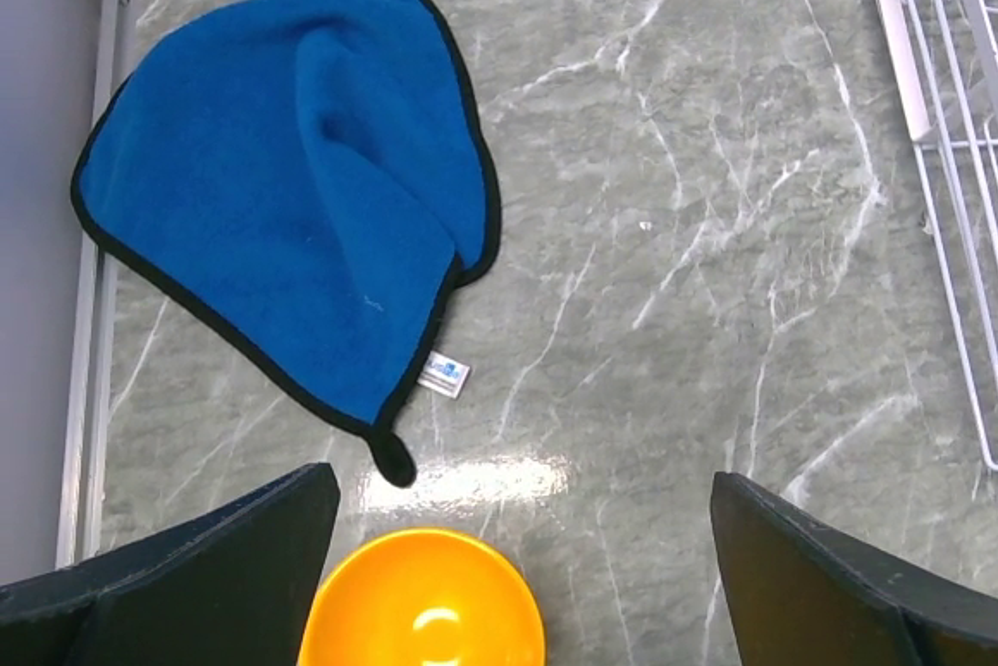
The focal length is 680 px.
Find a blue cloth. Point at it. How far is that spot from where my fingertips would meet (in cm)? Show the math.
Where the fingertips would meet: at (521, 483), depth ≈ 14.9 cm
Blue cloth: at (288, 166), depth ≈ 41.5 cm
Forward = object depth - fingertip depth = 41.5 - 14.9 = 26.6 cm
Right of the fingertips ≈ -15.5 cm
Down from the fingertips ≈ -16.5 cm
Total distance = √(forward² + right² + down²) = √(26.6² + (-15.5)² + (-16.5)²) = 34.9 cm
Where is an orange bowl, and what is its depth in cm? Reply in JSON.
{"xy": [422, 658], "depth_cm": 33.9}
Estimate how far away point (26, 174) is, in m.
0.406
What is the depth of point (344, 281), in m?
0.398
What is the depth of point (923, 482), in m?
0.378
